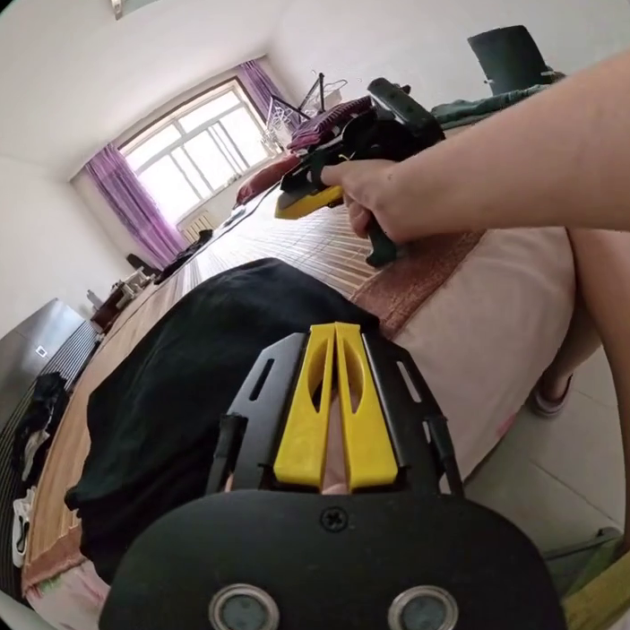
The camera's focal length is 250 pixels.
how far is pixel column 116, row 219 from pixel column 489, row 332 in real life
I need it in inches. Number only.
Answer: 237
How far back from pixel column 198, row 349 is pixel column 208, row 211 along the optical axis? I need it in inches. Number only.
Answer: 180
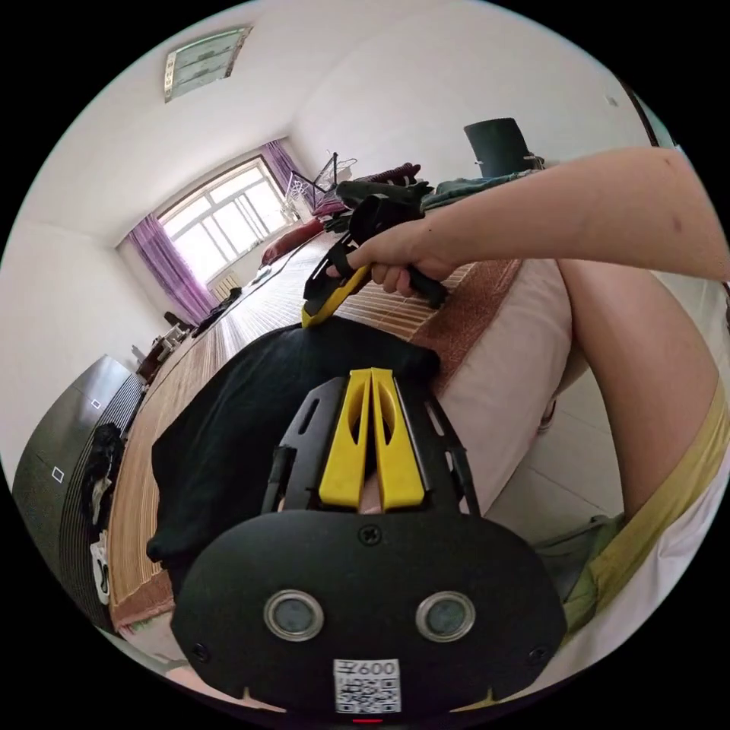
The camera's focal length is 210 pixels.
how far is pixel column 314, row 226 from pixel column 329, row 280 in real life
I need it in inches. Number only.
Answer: 76
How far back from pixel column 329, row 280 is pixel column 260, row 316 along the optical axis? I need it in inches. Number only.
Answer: 15
